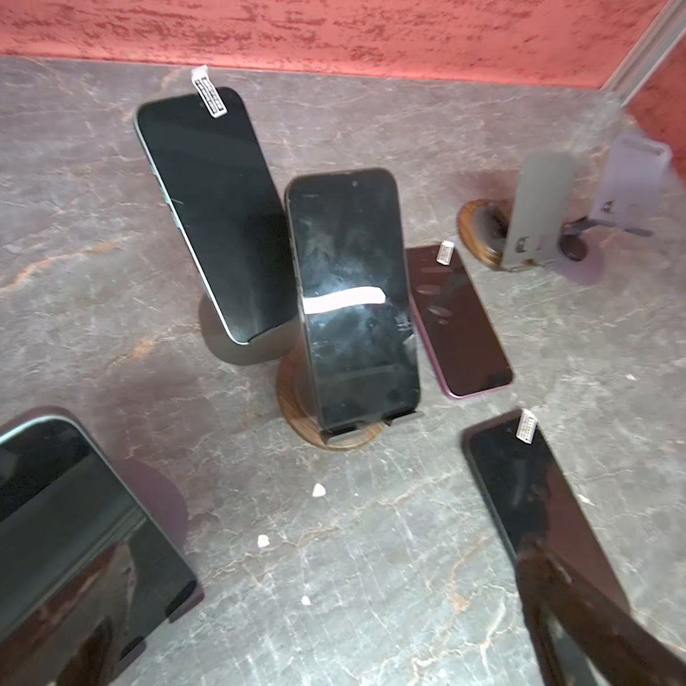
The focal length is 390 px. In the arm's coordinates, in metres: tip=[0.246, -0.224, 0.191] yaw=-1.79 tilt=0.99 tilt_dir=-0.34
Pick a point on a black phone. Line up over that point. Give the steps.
Black phone: pixel (205, 155)
Going straight down, the gripper lands at: (269, 569)
Offset right in the image ≈ -0.061 m
Offset up in the image ≈ 0.212 m
Image right, in the arm's axes = (cos(yaw), sin(yaw)) = (cos(-1.79), sin(-1.79)) = (-0.217, -0.976)
Image up, in the arm's axes = (-sin(yaw), cos(yaw)) = (0.976, -0.217)
Move = offset right × image right + offset up × image up = -0.061 × (-0.217, -0.976) + 0.212 × (0.976, -0.217) = (0.220, 0.014) m
Target = tip + move = (0.246, -0.224) + (0.220, 0.014) = (0.466, -0.210) m
Distance to move = √(0.220² + 0.014²) = 0.220 m
Lined up before moving (within 0.02 m)? 0.220 ≥ 0.02, so no
